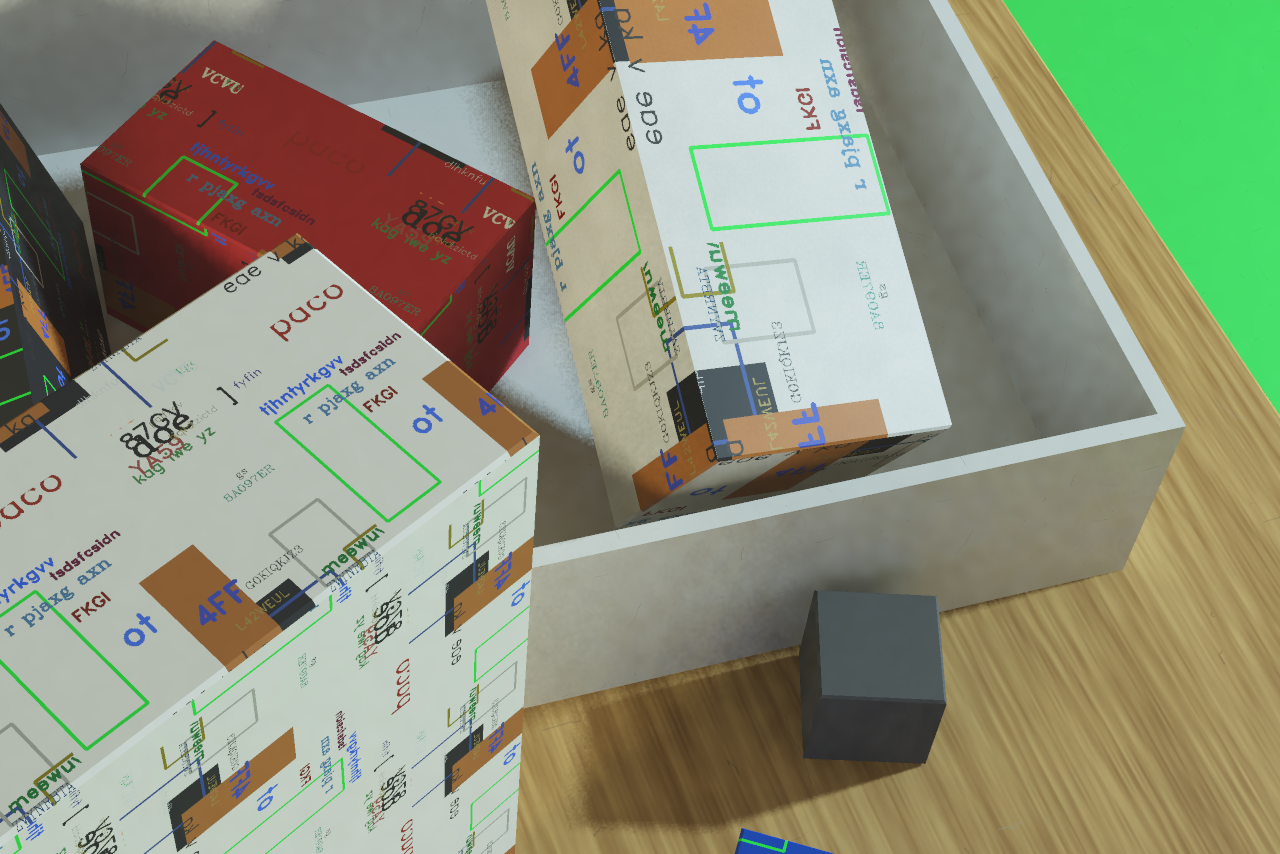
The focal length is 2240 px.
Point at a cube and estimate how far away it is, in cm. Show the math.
Location: (871, 677)
Edge pixels: (869, 760), (876, 593)
Apparent span = sqrt((876 - 869)**2 + (760 - 593)**2) = 167 px
Actual span ~ 4.9 cm
Distance = focal length * actual span / apparent span = 2240 * 4.9 / 167 = 65.7 cm
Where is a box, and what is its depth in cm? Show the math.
Location: (318, 180)
Edge pixels: (81, 169), (533, 247)
Apparent span = sqrt((533 - 81)**2 + (247 - 169)**2) = 459 px
Actual span ~ 14.0 cm
Distance = focal length * actual span / apparent span = 2240 * 14.0 / 459 = 68.3 cm
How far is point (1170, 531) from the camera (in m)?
0.718
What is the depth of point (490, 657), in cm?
38.9
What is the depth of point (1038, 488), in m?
0.651
